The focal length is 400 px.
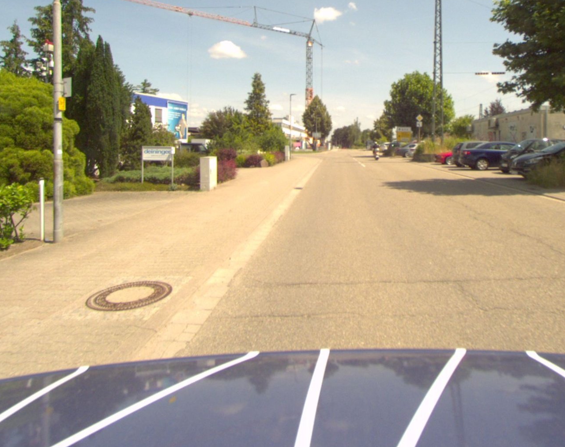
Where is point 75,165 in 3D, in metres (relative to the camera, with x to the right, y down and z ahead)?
(-6.40, -1.90, 13.28)

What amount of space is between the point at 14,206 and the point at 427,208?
8244 millimetres

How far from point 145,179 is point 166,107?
26611 mm

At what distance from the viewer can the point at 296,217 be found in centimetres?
924

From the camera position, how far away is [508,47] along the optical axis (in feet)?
38.3

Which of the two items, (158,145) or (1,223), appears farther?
(158,145)

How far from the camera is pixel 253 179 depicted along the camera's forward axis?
18497 mm

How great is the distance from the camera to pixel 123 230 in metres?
8.30

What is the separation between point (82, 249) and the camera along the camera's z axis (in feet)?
23.0

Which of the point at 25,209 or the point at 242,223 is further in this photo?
the point at 242,223

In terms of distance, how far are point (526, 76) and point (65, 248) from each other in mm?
13013

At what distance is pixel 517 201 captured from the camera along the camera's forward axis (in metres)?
10.2

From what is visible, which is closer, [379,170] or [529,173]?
[529,173]

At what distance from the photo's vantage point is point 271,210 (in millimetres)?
10159

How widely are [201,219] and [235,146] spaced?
24936 millimetres

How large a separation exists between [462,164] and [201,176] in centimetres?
1290

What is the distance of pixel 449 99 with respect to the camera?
4002 centimetres

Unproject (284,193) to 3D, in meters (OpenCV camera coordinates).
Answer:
(0.14, -1.02, 13.35)

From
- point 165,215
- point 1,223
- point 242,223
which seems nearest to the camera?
point 1,223

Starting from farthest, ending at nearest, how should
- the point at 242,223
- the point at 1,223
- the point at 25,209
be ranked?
the point at 242,223, the point at 25,209, the point at 1,223

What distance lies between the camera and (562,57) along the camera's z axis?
10.5 metres

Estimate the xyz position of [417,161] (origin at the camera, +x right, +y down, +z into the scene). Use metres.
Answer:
(10.35, -4.62, 29.38)

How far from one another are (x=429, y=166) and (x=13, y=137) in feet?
67.1
